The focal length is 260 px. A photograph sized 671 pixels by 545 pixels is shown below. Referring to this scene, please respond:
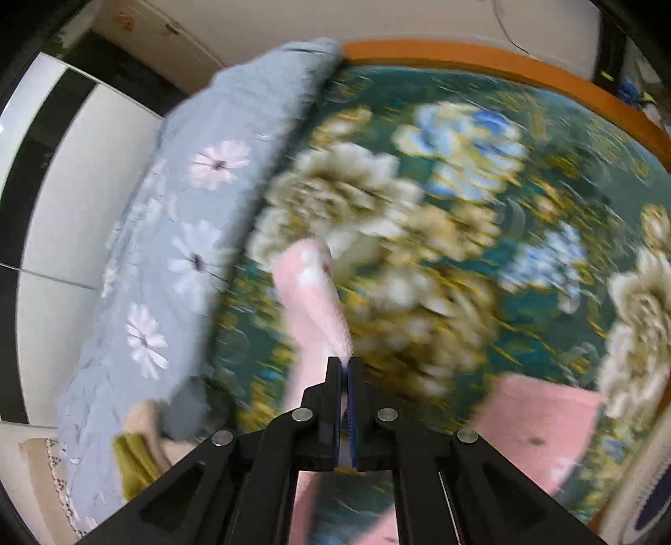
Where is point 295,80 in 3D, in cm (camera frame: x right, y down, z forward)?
(-8.8, -43.6, 38.6)

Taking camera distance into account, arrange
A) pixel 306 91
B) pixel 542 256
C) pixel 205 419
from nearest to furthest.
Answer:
1. pixel 542 256
2. pixel 205 419
3. pixel 306 91

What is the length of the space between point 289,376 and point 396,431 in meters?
0.326

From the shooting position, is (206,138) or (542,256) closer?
(542,256)

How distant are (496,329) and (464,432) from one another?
0.825 feet

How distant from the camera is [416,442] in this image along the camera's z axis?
6.3 centimetres

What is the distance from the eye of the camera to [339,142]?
403 mm

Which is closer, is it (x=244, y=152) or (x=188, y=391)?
(x=188, y=391)

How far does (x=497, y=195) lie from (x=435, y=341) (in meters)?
0.217

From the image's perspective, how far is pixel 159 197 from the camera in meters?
0.520

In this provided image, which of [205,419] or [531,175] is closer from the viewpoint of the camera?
[531,175]

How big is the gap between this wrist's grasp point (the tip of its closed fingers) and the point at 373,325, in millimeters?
208

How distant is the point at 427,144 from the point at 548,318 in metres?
0.304

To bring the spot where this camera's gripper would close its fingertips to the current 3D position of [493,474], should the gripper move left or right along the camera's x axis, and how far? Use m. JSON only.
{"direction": "right", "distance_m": 0.042}

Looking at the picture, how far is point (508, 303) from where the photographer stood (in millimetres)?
266

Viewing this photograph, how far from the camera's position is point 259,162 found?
0.411 m

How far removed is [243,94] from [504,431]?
0.754 metres

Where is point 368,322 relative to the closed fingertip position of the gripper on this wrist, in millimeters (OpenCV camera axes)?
(37, 0, 207)

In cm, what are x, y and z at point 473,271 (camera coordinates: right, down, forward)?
(16.8, -2.9, 29.1)

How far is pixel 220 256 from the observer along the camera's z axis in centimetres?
41.2

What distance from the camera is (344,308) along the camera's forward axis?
1.158 ft

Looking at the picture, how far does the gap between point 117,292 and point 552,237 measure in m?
1.033

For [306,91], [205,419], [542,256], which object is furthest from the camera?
[306,91]

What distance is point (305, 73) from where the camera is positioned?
1.272ft

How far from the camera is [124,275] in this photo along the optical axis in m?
0.572

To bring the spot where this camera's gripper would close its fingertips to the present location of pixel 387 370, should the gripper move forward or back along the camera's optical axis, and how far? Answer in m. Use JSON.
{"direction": "forward", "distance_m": 0.185}

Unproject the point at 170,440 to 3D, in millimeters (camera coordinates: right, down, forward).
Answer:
(-315, 273, 348)
